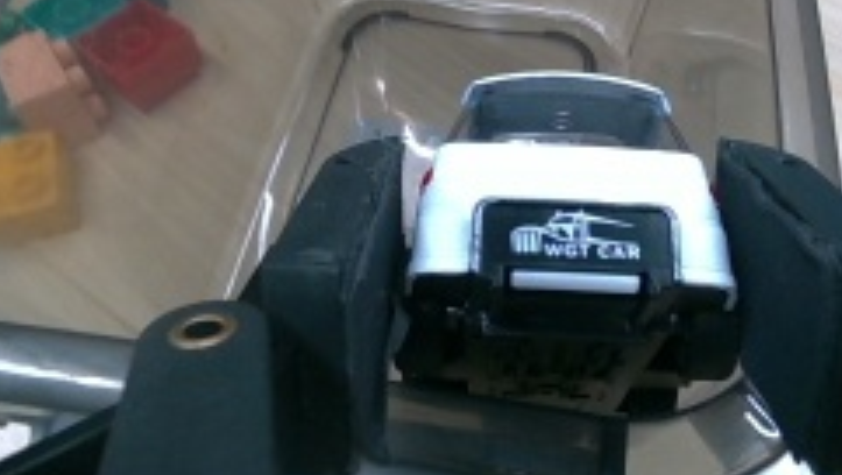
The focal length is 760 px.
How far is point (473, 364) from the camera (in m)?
0.09
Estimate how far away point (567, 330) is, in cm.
8.4
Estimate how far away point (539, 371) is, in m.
0.09
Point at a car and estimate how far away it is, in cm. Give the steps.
Location: (571, 288)
Opposite edges: (413, 218), (728, 260)
Span in the image = √((728 - 413)² + (260 - 218)²) = 318 px
Real span ≈ 3.6 cm
Depth = focal length · real span / span in the image = 760 · 3.6 / 318 = 8.6 cm
